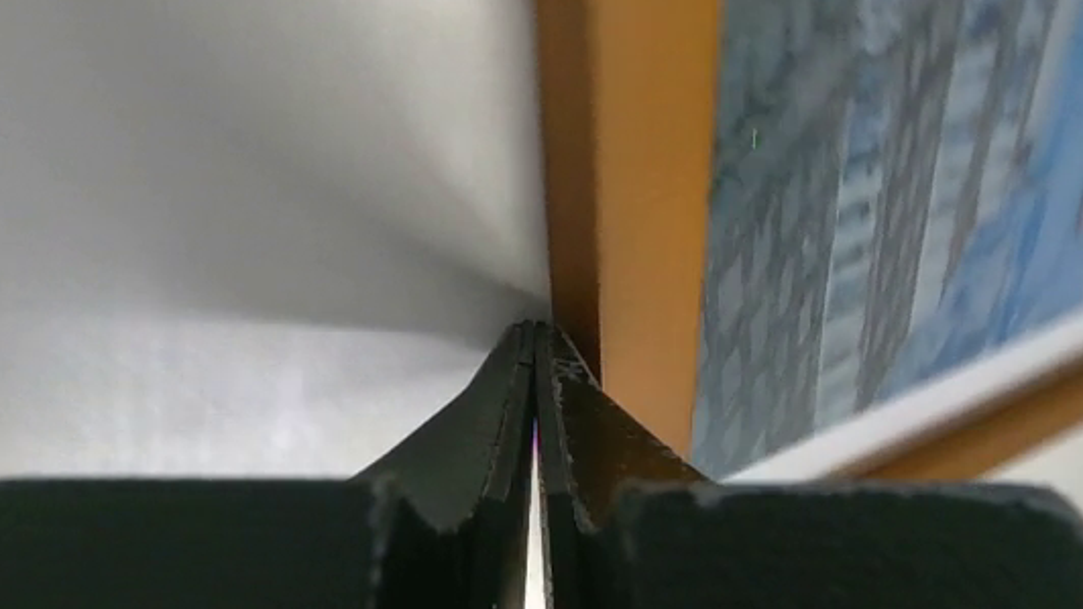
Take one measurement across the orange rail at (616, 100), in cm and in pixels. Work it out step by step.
Physical size ~ 2.8 cm
Edge pixels: (540, 100), (713, 100)
Size in pixels = 713 - 540 = 173 px
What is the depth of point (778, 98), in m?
0.143
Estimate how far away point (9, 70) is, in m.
0.096
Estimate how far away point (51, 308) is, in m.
0.114
